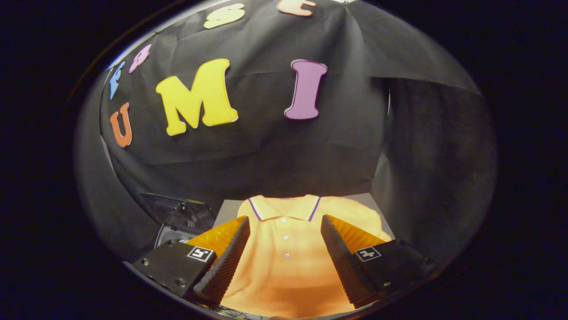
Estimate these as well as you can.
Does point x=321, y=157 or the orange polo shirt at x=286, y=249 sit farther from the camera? Point x=321, y=157.
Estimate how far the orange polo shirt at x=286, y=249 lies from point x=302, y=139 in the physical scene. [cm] 49.2 centimeters.
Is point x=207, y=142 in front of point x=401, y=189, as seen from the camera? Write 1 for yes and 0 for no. 0
